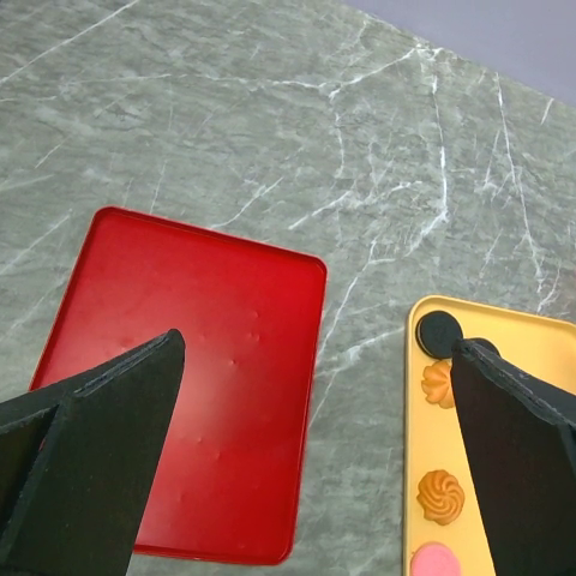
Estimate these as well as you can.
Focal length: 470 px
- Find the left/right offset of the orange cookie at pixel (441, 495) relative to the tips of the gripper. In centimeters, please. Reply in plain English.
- It comes to 9.3 cm to the right.
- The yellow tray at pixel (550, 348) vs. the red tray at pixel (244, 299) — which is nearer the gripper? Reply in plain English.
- The closer one is the red tray.
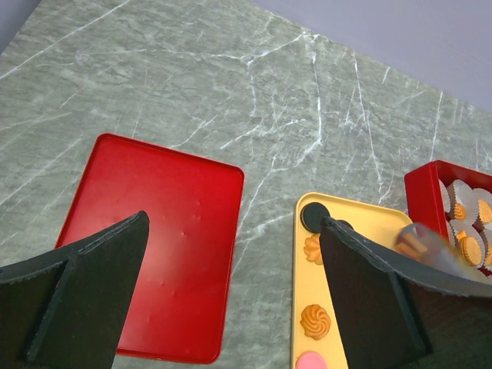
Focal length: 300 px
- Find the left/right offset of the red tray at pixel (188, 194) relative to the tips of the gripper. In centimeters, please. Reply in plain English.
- It comes to 7.1 cm to the left.
